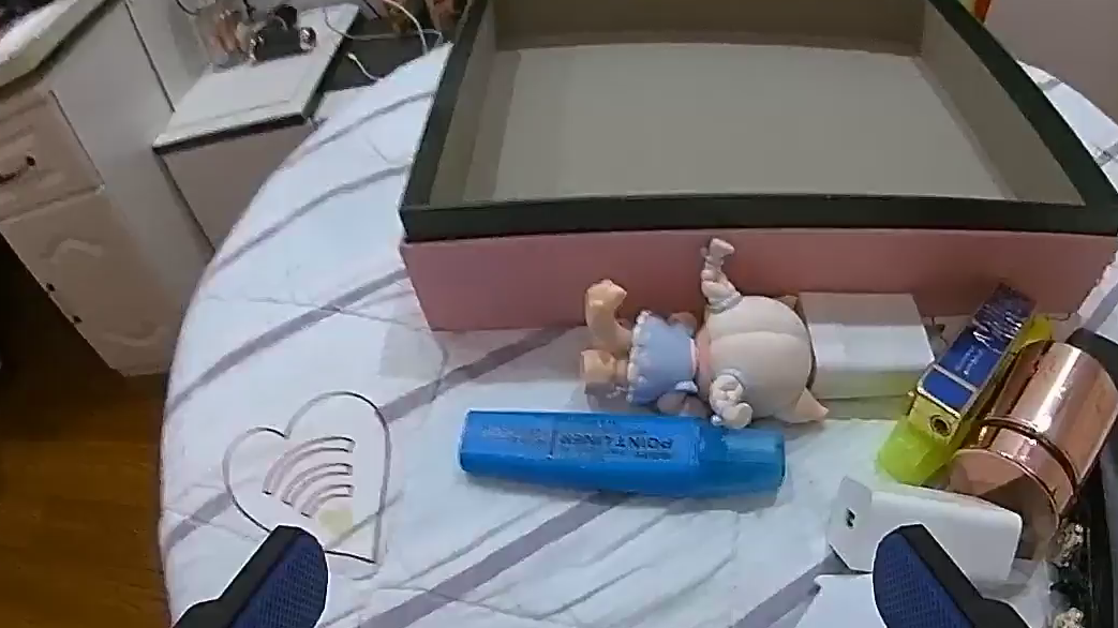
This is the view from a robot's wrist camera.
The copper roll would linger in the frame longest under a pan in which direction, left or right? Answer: Right.
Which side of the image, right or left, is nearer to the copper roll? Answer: Right.
